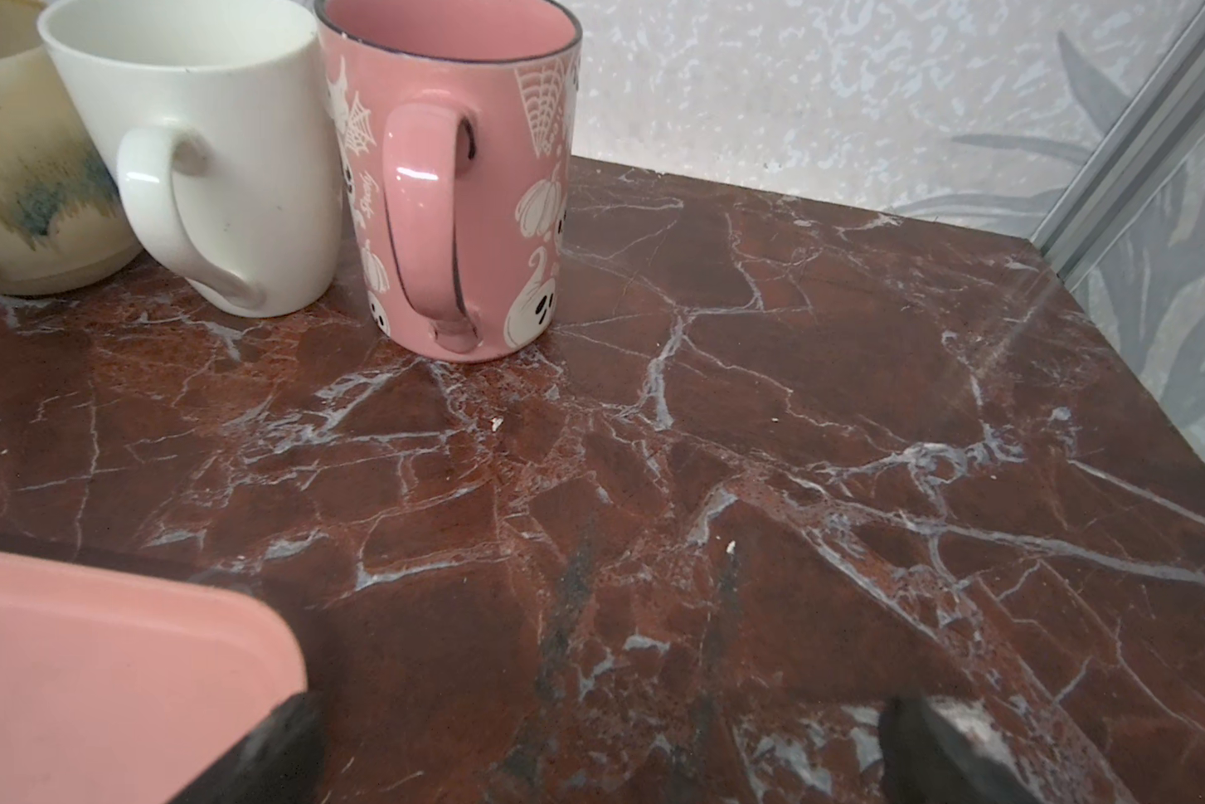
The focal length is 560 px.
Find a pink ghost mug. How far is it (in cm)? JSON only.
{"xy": [453, 97], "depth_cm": 16.6}
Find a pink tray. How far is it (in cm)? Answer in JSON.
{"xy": [32, 692], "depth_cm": 14.5}
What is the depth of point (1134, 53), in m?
0.361
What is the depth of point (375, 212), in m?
0.200
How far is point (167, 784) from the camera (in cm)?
13.7
